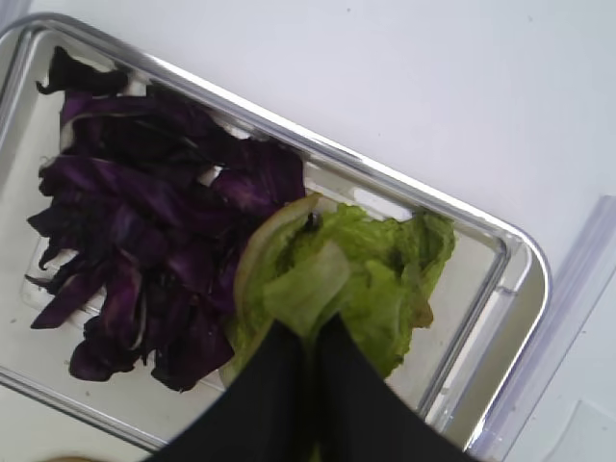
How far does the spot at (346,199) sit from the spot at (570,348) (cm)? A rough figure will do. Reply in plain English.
They're about 13cm apart.
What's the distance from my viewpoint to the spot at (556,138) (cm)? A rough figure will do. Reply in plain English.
It's 21cm away.
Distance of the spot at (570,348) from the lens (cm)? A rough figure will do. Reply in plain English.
I'd estimate 23cm.
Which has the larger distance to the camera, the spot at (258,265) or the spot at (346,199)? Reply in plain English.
Probably the spot at (346,199).
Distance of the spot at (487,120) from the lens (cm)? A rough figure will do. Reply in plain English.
21cm.
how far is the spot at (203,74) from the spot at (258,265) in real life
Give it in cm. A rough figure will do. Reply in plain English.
I get 9cm.
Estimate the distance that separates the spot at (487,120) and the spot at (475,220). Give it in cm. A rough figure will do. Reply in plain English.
Looks like 5cm.
